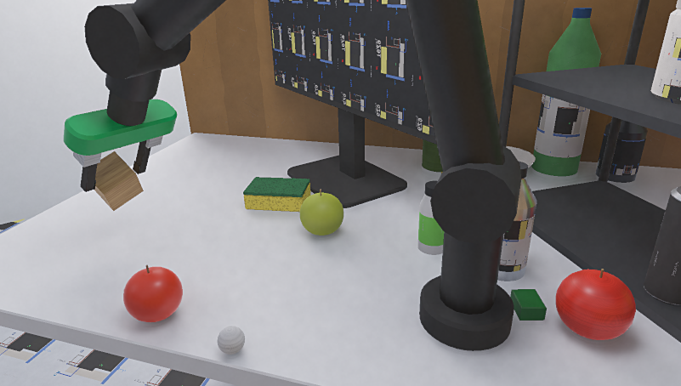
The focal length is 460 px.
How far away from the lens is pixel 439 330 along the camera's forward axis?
0.51 m

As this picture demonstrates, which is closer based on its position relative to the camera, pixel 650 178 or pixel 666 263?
pixel 666 263

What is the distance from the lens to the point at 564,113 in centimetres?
87.4

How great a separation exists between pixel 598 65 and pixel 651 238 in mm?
344

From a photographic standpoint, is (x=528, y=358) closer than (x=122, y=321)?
Yes

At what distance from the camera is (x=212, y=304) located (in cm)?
58.7

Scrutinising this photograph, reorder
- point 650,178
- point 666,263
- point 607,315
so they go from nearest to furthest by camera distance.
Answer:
point 607,315 < point 666,263 < point 650,178

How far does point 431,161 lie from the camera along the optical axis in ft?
3.15

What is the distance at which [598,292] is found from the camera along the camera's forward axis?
48.5 cm

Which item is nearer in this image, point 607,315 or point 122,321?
point 607,315

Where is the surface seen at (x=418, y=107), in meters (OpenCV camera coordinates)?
(0.117, -0.128, 0.687)

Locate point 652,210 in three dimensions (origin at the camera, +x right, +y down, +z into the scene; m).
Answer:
(0.509, 0.028, 0.757)

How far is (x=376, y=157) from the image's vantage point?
41.29 inches

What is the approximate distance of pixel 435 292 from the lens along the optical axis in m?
0.54

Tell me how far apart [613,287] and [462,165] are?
217 mm

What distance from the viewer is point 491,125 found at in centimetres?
43.0

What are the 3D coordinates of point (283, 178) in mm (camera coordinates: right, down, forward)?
(-107, -26, 862)

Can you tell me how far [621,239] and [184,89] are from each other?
104.1 centimetres

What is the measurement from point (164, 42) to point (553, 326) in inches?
21.70

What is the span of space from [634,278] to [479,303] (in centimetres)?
24.3

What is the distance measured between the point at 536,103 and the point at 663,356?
1.989ft

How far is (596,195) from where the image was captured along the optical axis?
0.81 meters

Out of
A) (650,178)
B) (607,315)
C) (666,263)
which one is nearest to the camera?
(607,315)
